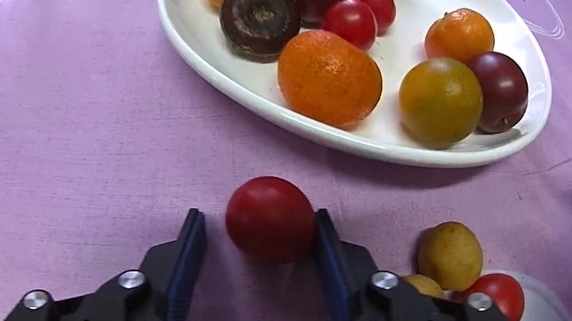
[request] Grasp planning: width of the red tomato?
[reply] 1.2 inches.
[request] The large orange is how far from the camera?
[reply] 4.6 inches.
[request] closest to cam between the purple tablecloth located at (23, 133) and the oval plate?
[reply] The purple tablecloth.
